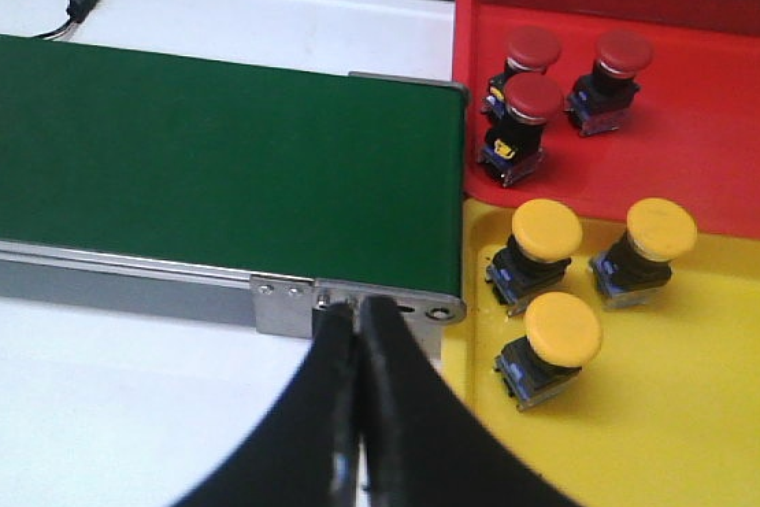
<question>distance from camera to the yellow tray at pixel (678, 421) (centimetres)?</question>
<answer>about 38.2cm</answer>
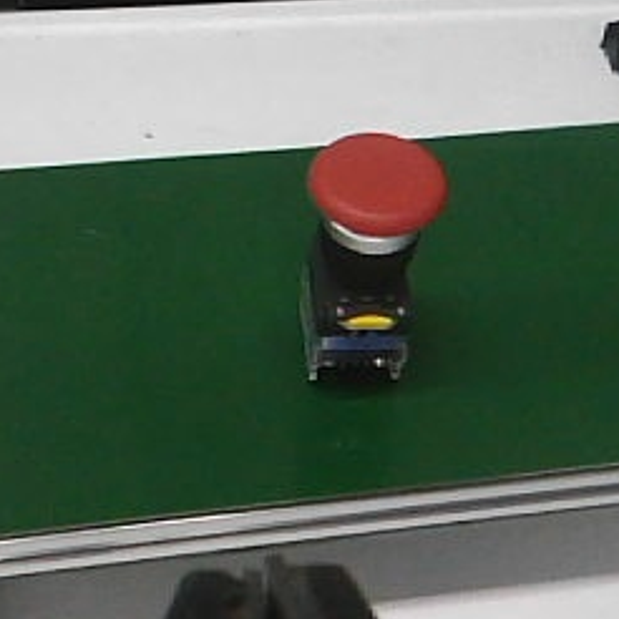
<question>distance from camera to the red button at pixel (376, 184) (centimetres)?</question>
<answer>about 32.6cm</answer>
